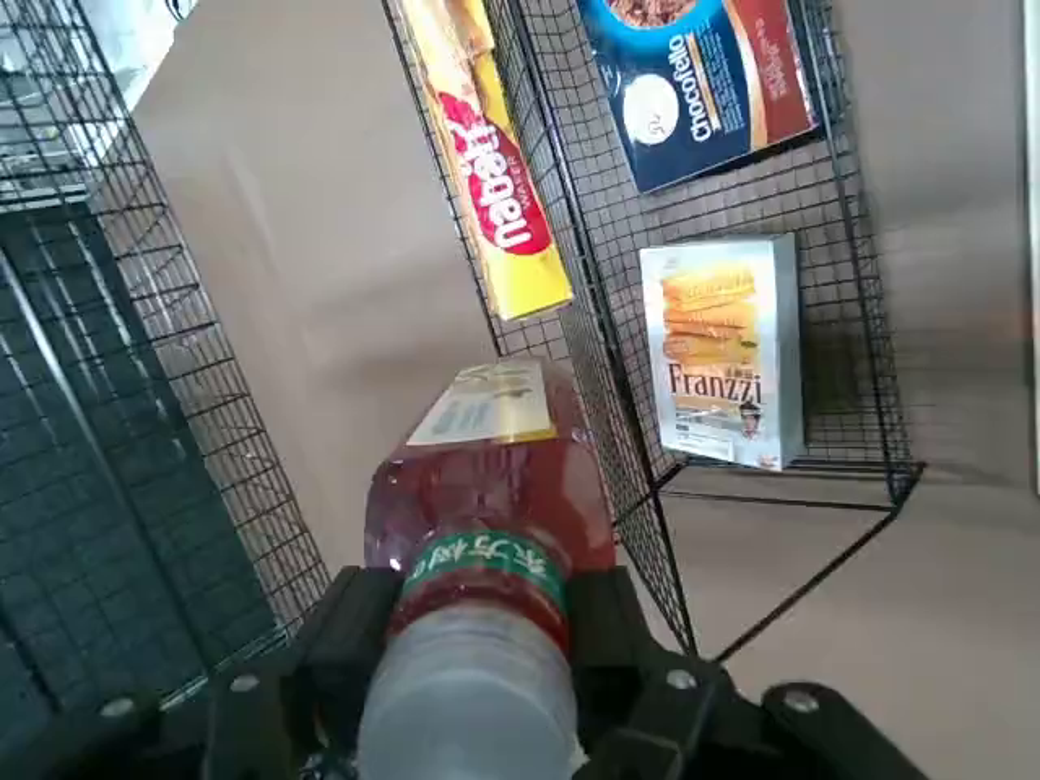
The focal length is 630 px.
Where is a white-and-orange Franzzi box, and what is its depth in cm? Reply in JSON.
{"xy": [723, 348], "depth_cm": 42.6}
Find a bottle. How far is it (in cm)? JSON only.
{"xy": [489, 489], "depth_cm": 15.4}
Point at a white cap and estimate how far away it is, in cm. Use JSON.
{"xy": [463, 707], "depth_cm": 9.7}
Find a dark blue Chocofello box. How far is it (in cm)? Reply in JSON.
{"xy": [699, 73], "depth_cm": 35.9}
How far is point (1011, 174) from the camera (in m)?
0.331
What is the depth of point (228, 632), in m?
1.611
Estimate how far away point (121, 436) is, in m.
1.458
